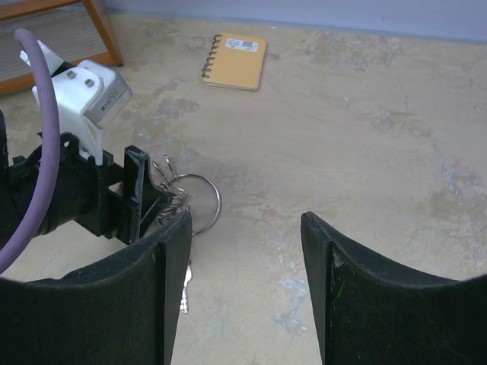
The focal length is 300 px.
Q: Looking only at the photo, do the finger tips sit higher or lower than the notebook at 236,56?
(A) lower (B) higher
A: A
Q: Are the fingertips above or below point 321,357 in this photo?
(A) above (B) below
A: A
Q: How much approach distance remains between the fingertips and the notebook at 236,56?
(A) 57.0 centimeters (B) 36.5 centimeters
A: B
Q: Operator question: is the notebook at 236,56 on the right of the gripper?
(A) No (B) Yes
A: A
